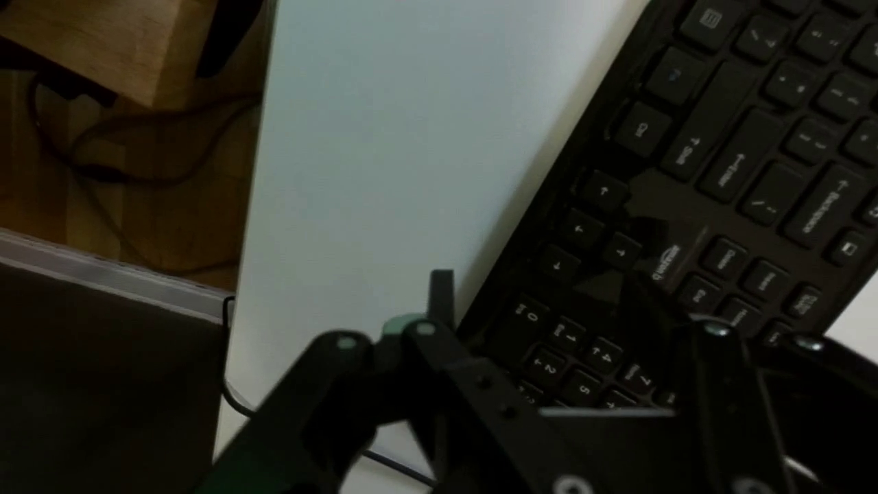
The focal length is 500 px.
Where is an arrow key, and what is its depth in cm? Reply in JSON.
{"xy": [556, 263], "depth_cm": 22.7}
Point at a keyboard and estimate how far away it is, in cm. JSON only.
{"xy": [708, 193], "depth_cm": 20.9}
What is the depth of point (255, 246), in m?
0.26
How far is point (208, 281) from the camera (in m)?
1.16
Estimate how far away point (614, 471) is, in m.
0.08
